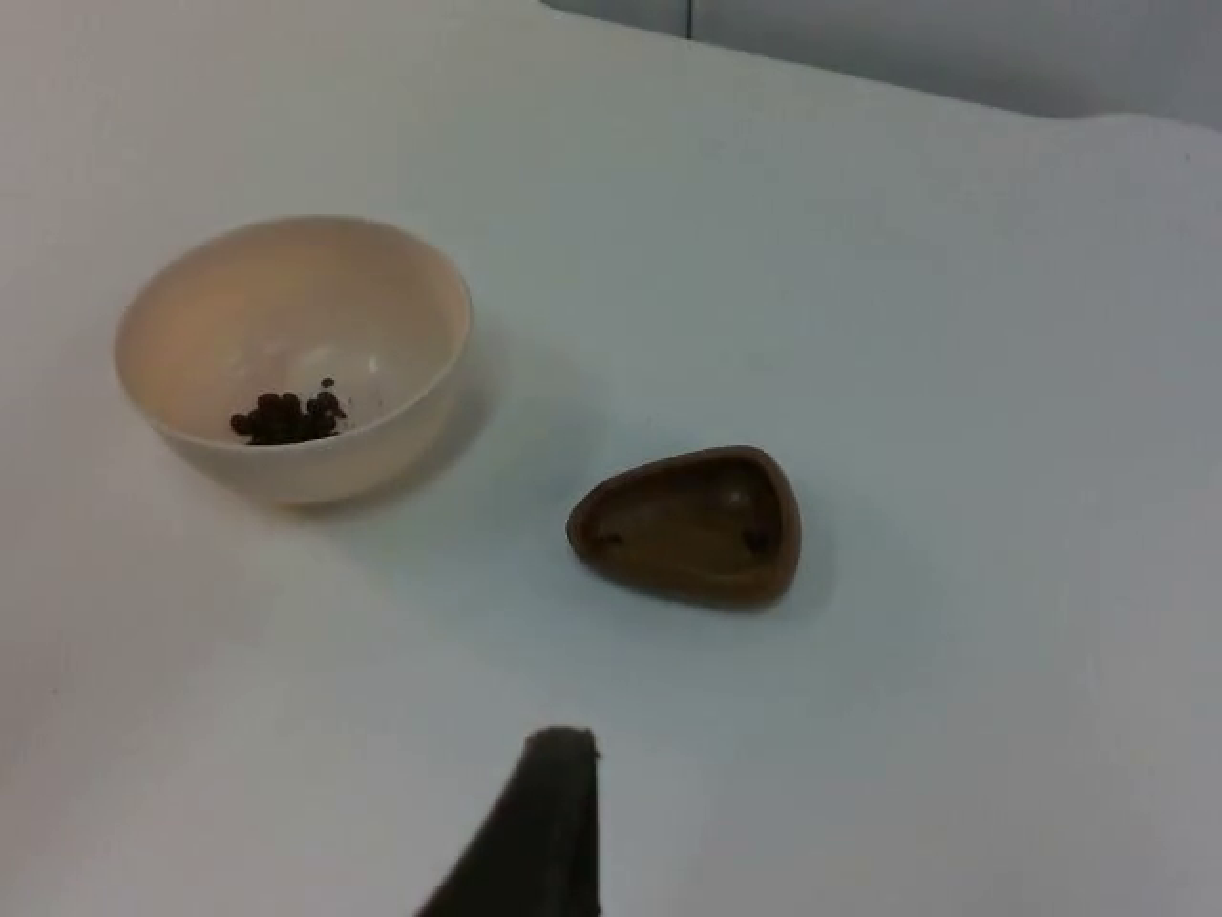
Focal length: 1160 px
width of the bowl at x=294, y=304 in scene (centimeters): 14.3
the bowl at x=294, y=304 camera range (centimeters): 54.5
